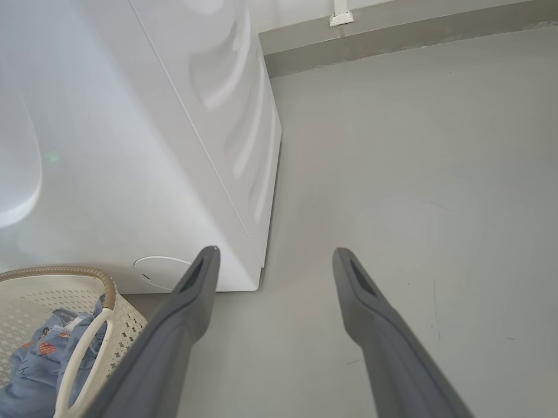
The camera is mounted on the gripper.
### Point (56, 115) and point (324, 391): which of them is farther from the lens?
point (324, 391)

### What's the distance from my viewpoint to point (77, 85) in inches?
around 7.4 inches

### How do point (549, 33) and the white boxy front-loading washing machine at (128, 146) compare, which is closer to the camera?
the white boxy front-loading washing machine at (128, 146)

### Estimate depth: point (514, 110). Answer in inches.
around 22.0 inches

